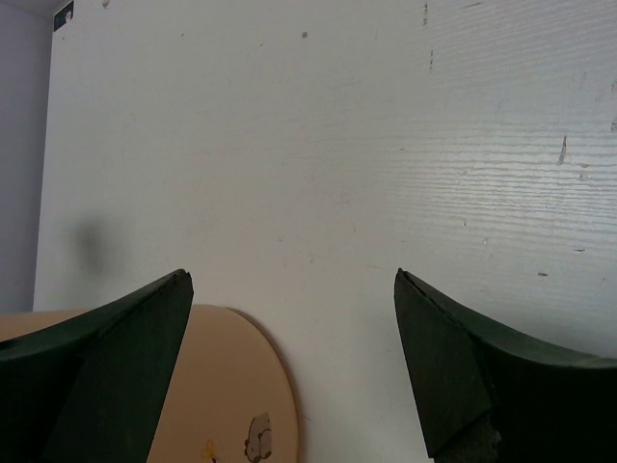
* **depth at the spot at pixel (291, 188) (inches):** 13.0
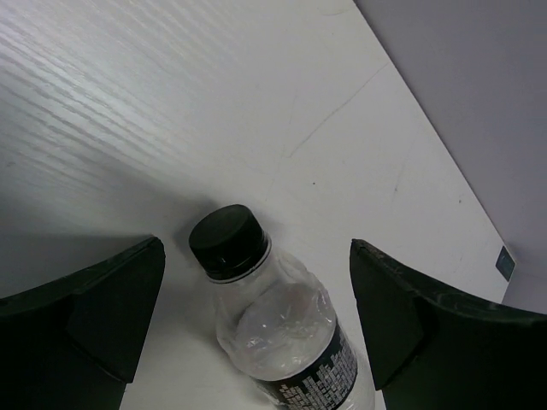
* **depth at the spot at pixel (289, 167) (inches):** 7.6
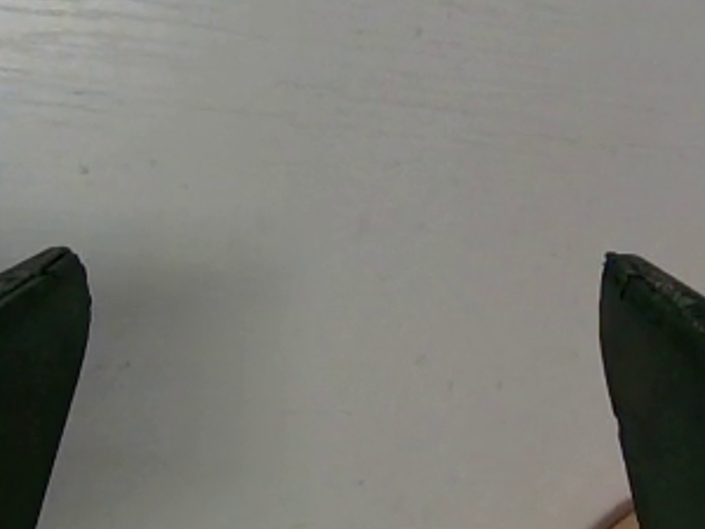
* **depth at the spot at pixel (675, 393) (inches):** 4.4
